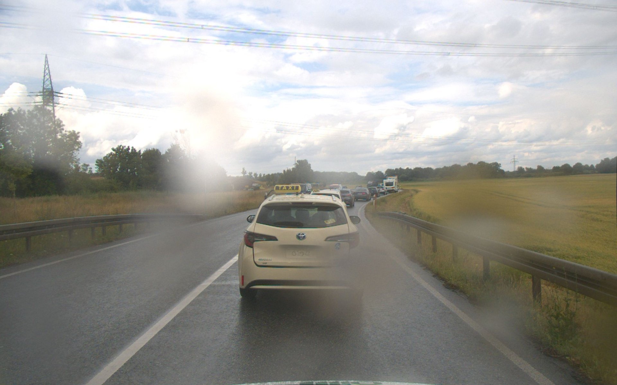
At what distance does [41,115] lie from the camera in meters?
73.5

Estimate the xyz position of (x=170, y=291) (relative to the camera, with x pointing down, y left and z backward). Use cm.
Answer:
(149, 219, -794)

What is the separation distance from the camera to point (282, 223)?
6.52 m

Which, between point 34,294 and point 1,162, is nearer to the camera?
point 34,294

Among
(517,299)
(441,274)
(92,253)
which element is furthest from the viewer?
(92,253)

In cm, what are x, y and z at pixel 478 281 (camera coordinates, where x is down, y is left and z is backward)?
(139, -261, -820)

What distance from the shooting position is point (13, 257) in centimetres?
1181

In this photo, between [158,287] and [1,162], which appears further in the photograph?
[1,162]

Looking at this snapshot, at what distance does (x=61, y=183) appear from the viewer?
73801 millimetres

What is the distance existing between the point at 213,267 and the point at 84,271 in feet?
7.85

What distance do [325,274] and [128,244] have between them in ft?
31.5

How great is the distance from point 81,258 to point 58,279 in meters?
2.68

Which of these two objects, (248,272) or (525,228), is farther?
(525,228)

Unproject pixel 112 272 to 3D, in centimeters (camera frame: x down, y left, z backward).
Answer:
(148, 375, -967)

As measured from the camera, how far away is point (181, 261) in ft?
35.9

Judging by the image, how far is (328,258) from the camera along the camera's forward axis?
20.9 feet

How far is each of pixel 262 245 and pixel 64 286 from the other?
12.6 ft

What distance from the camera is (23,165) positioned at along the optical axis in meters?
28.0

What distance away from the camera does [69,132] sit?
77.0 metres

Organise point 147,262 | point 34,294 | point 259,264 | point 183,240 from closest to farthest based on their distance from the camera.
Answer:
point 259,264, point 34,294, point 147,262, point 183,240

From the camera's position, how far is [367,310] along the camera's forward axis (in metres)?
6.55

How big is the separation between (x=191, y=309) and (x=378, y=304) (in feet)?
7.82

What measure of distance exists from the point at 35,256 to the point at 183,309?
6.91m
